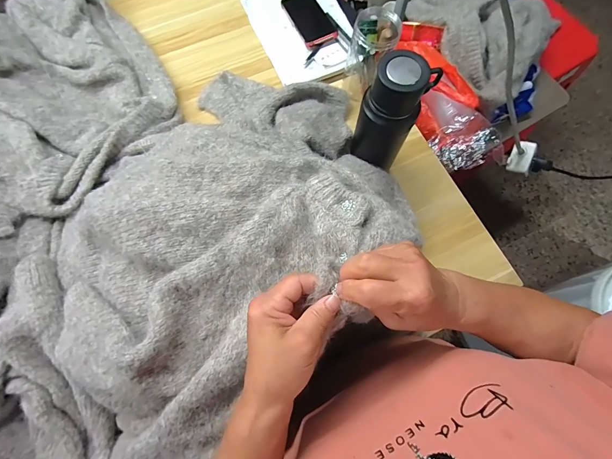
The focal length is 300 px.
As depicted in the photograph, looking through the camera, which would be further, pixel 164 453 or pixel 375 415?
pixel 164 453

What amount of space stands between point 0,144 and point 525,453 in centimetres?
77.9

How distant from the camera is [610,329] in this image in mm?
258

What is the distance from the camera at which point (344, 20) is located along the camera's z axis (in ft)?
2.249

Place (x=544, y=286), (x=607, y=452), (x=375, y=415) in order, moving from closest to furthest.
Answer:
(x=607, y=452), (x=375, y=415), (x=544, y=286)

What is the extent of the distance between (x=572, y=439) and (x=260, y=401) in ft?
0.650

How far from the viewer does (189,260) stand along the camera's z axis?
1.143 ft

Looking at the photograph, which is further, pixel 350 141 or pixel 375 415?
pixel 350 141

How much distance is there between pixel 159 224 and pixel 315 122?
11.97 inches

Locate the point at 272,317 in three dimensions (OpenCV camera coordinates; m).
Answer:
(-0.026, 0.068, 0.235)

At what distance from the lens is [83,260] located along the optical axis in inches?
16.86

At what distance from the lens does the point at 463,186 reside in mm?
1275

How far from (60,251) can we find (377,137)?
1.726 ft

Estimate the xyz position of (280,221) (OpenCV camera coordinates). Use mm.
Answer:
(-26, -9, 319)

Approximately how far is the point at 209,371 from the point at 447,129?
2.040 ft

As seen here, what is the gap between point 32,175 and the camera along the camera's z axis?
1.640 feet

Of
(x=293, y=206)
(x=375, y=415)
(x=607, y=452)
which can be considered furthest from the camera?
(x=293, y=206)

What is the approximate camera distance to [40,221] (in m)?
0.506

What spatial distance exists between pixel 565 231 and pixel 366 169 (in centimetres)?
123.7

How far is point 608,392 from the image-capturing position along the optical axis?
0.210 metres

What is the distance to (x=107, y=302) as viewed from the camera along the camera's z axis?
0.387 meters

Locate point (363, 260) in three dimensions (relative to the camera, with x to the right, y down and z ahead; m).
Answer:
(0.045, 0.024, 0.236)

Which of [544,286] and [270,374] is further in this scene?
[544,286]
